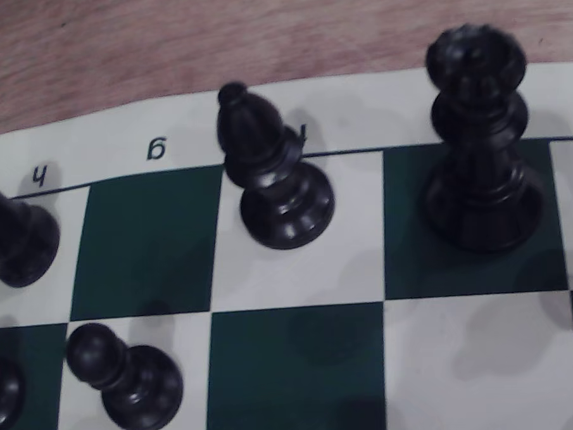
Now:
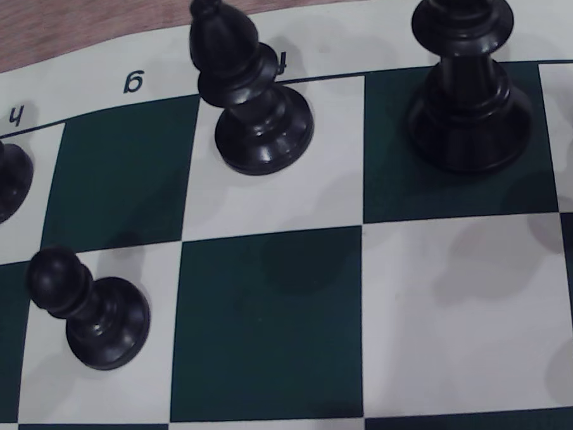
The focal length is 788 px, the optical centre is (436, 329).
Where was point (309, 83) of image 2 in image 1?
[330, 157]
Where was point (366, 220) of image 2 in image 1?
[387, 296]
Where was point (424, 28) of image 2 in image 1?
[442, 121]
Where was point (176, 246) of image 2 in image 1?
[205, 317]
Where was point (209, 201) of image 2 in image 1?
[236, 273]
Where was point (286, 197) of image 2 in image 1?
[310, 271]
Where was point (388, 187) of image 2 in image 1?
[408, 264]
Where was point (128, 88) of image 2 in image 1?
[151, 155]
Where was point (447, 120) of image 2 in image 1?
[465, 203]
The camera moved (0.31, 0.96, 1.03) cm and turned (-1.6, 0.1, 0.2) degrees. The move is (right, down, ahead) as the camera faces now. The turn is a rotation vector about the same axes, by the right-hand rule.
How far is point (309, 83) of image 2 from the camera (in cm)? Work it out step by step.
Match in image 1: (330, 157)
Lens distortion: too large to triangulate
Depth: about 15.8 cm
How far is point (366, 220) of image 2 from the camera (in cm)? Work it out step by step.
Match in image 1: (387, 296)
Lens distortion: small
With the camera's turn undone = (387, 296) rotated by (1.6, -0.1, -0.2) degrees = (385, 274)
Parallax in y = 274 - 220 = 54 px
Pixels from centre = 274 - 329 = -55 px
Depth = (focal length * move down - pixels from centre * move ahead) / parallax = (788 * 0.96 - (-55) * 1.03) / 54 = (756.48 - (-56.65)) / 54 = 813.13 / 54 = 15.1 cm
